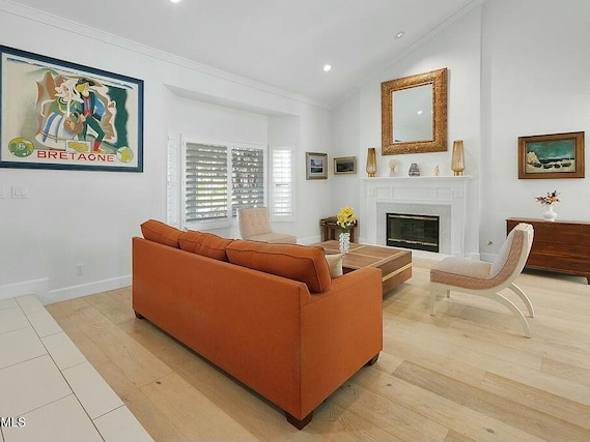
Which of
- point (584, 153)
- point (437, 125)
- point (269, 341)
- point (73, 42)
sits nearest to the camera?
point (269, 341)

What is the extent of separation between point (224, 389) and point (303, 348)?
737mm

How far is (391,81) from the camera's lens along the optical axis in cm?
625

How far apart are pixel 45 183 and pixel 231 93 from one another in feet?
9.84

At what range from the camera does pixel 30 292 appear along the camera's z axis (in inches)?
130

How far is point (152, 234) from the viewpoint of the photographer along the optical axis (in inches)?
114

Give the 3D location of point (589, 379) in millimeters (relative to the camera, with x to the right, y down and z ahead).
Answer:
(1934, 1045, 2259)

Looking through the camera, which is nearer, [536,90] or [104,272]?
[104,272]

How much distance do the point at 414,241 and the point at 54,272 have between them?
18.2 feet

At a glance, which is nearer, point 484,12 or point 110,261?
point 110,261

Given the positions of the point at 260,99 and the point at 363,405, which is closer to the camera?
the point at 363,405

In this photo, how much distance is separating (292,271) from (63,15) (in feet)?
12.3

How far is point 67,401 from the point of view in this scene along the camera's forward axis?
1.71 m

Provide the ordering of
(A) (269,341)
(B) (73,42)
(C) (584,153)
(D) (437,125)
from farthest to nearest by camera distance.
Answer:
(D) (437,125) → (C) (584,153) → (B) (73,42) → (A) (269,341)

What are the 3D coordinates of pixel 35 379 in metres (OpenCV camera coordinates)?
(-1.54, 0.94, 1.89)

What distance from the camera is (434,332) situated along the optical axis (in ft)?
9.60

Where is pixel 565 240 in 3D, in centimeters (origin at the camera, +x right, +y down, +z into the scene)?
(357, 26, 452)

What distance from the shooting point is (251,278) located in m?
1.86

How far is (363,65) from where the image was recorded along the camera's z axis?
6175mm

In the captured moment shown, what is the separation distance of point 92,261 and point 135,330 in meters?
1.44

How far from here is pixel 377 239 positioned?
21.4ft

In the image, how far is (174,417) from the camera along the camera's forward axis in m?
1.77

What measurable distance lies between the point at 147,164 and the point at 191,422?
338 cm
